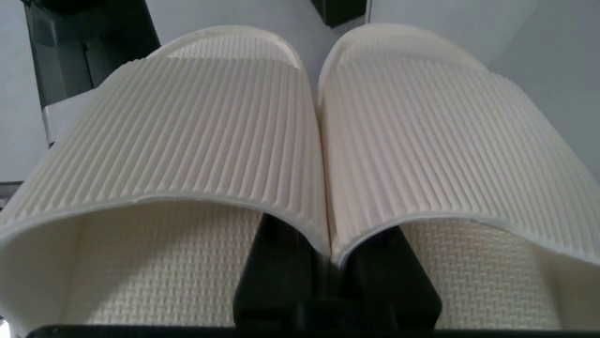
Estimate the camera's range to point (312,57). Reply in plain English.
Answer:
The depth is 74.5 cm.
